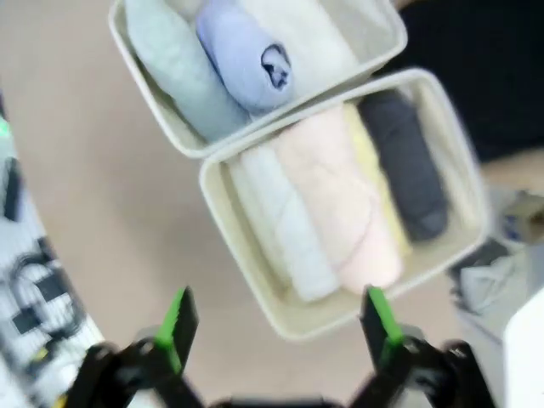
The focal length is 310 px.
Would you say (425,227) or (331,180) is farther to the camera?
(425,227)

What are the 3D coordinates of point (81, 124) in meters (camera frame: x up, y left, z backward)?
(0.138, 0.302, -0.411)

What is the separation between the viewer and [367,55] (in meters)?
0.376

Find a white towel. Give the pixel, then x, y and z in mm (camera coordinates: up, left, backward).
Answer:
(285, 234), at (-26, -15, -363)

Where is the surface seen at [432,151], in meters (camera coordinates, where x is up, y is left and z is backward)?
(0.077, -0.206, -0.358)

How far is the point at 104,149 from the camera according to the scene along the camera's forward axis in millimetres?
419

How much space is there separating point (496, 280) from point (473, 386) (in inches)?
46.35

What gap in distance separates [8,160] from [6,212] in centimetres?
12.5

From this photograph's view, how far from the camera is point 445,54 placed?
0.382 meters

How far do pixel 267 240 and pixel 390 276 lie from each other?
0.181m

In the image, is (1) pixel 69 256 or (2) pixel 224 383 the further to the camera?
(2) pixel 224 383

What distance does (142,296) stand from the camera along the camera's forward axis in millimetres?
453

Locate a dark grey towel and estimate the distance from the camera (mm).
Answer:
[404,166], 364 mm

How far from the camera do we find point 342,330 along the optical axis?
47.2 cm

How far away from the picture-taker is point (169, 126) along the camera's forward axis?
28.4 cm

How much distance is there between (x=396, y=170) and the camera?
36.8 cm

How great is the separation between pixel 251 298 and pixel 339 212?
0.731ft

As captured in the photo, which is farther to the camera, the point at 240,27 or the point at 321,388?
the point at 321,388

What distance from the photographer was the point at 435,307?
18.71 inches
